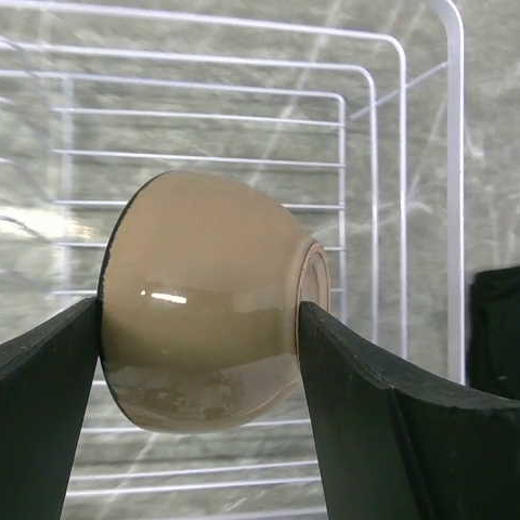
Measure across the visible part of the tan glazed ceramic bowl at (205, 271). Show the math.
Physical size ≈ 9.5 cm
Opposite edges: (164, 430), (249, 186)
Size in the image = √((249 - 164)² + (430 - 186)²) = 258 px
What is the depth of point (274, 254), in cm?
14.3
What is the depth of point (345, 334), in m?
0.11
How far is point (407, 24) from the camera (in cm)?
33.4
